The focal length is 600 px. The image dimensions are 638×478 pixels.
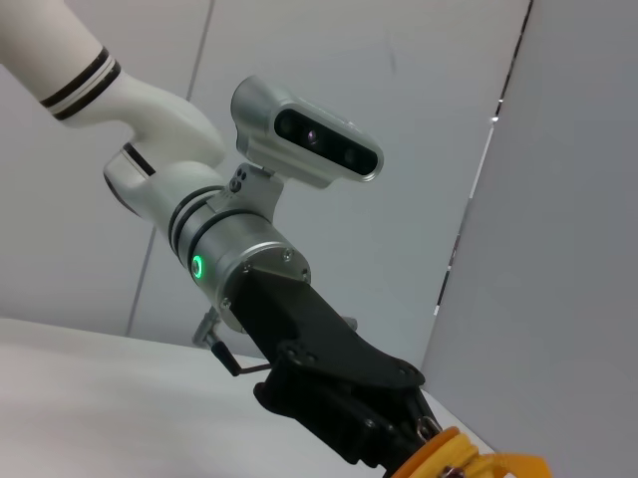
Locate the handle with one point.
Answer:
[449, 462]

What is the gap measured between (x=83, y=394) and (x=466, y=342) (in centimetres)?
52.2

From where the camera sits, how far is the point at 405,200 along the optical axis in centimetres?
88.6

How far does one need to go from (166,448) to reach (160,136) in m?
0.294

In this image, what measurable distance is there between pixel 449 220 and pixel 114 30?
52.8 cm

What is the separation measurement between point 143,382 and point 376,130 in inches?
17.68

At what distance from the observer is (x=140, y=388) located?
664 mm

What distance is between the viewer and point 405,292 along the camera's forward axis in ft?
3.023

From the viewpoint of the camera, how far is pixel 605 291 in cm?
69.7

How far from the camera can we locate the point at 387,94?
838 millimetres

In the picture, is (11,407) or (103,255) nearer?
(11,407)

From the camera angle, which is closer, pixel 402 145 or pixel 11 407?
pixel 11 407

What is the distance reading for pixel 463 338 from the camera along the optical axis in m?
0.888

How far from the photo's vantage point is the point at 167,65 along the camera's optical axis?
73.3cm

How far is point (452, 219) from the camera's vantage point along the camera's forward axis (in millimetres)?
921

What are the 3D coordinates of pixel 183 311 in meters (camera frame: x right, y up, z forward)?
(-0.194, -0.097, 0.829)

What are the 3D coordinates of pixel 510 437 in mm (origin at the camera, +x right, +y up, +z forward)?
(234, -250, 770)
